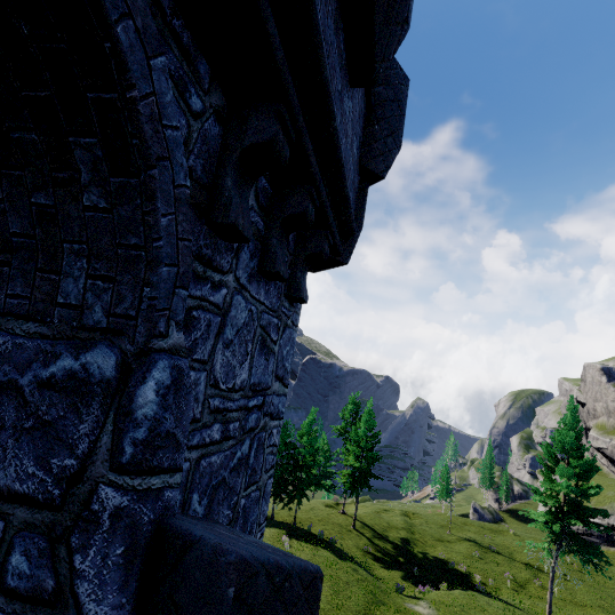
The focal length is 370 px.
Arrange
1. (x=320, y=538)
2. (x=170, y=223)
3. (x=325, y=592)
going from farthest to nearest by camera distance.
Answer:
1. (x=320, y=538)
2. (x=325, y=592)
3. (x=170, y=223)

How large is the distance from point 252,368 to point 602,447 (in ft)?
282

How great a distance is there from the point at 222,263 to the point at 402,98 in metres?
4.75

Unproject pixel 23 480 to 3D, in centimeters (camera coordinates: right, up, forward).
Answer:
(-142, -86, 176)

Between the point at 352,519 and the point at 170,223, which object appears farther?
the point at 352,519

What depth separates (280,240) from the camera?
3.43 m

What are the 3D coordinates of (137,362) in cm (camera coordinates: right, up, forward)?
(-84, -28, 179)

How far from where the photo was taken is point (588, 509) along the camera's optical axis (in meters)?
24.0

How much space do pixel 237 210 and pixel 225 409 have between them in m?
1.59

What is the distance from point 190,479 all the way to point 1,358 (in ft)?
4.47

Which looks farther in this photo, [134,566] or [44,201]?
[44,201]

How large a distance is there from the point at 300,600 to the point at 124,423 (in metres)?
1.58

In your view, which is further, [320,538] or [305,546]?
[320,538]

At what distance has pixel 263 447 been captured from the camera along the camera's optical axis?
13.3 feet

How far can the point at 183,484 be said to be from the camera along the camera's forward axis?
7.89ft

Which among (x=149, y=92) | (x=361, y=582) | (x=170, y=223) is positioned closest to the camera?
(x=149, y=92)

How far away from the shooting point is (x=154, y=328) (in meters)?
1.83

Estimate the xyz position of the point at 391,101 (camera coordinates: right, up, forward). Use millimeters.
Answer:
(1248, 3071, 5632)

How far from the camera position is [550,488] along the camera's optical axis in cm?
2545

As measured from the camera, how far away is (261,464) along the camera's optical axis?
406 centimetres

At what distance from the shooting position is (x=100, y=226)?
1.84 meters

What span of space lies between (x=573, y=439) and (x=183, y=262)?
31.9 metres

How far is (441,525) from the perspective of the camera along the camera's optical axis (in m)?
43.0
